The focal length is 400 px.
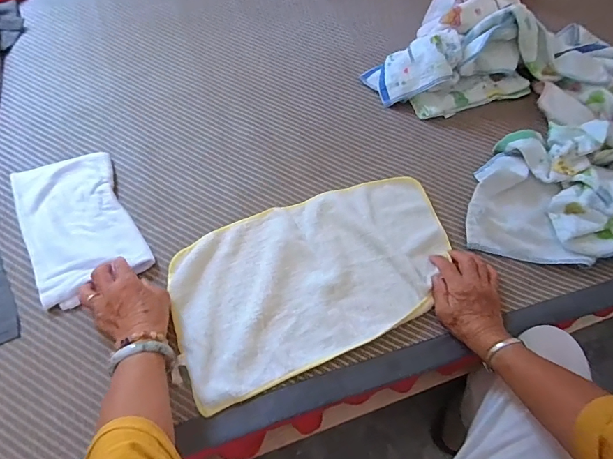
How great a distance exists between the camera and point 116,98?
79.7 centimetres

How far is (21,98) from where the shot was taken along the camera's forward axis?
763mm

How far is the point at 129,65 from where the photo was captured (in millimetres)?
831

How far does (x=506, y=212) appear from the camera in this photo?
66.5cm

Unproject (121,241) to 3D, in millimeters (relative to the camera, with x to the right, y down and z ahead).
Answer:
(-282, 18, 614)

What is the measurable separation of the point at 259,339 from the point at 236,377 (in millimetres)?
58

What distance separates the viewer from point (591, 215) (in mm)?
637

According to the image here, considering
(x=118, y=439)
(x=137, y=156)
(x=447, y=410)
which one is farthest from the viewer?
(x=447, y=410)

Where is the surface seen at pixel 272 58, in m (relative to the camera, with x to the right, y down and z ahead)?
(-0.071, -0.362, 0.852)

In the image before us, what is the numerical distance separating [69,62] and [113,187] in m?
0.354

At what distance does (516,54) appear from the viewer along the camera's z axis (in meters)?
0.800

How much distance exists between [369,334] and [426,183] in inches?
11.63

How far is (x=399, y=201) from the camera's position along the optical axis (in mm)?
682

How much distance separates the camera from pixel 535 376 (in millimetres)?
481

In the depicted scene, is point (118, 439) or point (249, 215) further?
point (249, 215)

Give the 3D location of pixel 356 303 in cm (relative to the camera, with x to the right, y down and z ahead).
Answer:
(7.4, 11.0, 59.4)

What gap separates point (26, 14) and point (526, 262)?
1095 mm

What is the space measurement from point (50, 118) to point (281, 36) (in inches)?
19.44

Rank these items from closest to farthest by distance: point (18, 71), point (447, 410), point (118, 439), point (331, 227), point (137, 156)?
point (118, 439) < point (331, 227) < point (137, 156) < point (18, 71) < point (447, 410)

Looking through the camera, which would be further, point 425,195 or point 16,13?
point 16,13

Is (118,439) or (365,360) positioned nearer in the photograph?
(118,439)

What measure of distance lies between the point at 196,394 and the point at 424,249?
1.301 ft

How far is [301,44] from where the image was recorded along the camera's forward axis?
2.852 ft
